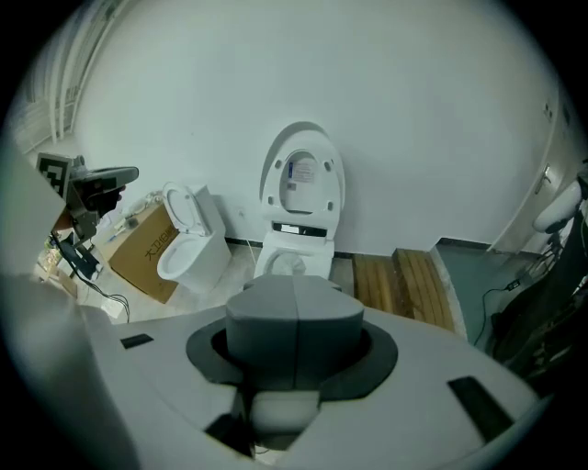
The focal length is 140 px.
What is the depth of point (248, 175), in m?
0.822
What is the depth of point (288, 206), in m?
0.769
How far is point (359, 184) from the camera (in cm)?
72.2
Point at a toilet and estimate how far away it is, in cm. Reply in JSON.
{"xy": [296, 241], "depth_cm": 78.3}
